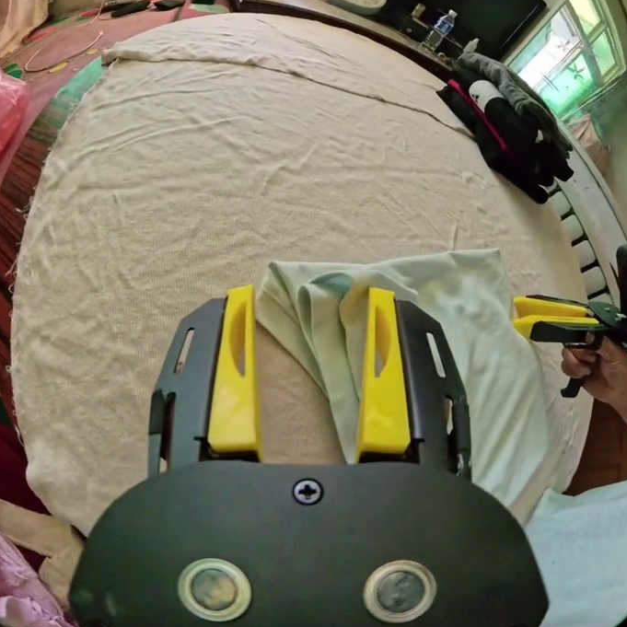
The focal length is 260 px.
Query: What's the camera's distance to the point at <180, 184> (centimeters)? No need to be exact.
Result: 19 cm.
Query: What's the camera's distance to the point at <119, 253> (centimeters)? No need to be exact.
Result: 15 cm.
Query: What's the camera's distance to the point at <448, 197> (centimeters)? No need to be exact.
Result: 32 cm.
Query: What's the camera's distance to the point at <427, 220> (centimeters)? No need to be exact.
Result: 28 cm.
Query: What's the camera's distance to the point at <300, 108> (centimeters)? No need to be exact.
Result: 27 cm.
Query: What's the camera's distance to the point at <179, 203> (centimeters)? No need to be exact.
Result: 18 cm.
